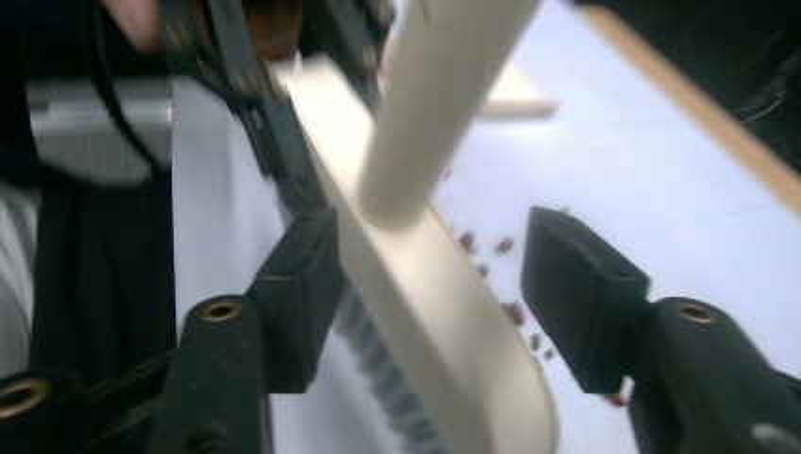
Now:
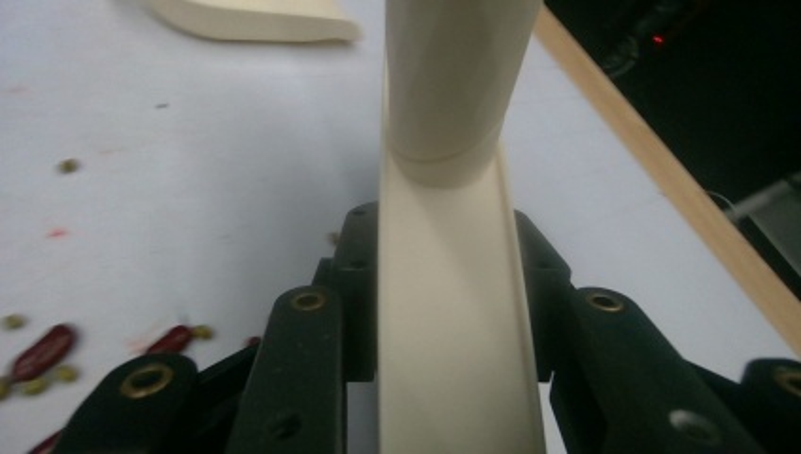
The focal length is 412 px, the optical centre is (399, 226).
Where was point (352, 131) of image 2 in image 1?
[557, 160]
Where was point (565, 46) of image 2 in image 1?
[692, 101]
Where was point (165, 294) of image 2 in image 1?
[492, 226]
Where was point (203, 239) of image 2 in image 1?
[501, 207]
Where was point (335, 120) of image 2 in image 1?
[547, 154]
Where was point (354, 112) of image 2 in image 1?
[556, 150]
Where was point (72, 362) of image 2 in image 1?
[468, 246]
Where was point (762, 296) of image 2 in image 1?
out of view
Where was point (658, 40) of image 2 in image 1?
out of view
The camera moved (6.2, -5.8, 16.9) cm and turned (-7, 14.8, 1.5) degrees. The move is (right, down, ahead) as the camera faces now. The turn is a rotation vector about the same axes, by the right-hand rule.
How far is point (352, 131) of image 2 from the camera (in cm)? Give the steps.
Match in image 1: (557, 160)
Lens distortion: small
Without the rotation = (557, 160) rotated by (7, -14.8, -1.5) degrees = (444, 110)
Parallax in x = 444 - 352 = 92 px
Pixels from centre = 444 - 399 = 45 px
Depth = (focal length * move right - pixels from centre * move ahead) / parallax = (412 * 6.2 - 45 * 16.9) / 92 = (2554.4 - 760.5) / 92 = 1793.9 / 92 = 19.5 cm
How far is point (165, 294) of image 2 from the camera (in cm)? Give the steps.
Match in image 1: (492, 226)
Lens distortion: small
Without the rotation = (492, 226) rotated by (7, -14.8, -1.5) degrees = (384, 175)
Parallax in x = 384 - 165 = 219 px
Pixels from centre = 384 - 399 = -15 px
Depth = (focal length * move right - pixels from centre * move ahead) / parallax = (412 * 6.2 - (-15) * 16.9) / 219 = (2554.4 - (-253.5)) / 219 = 2807.9 / 219 = 12.8 cm
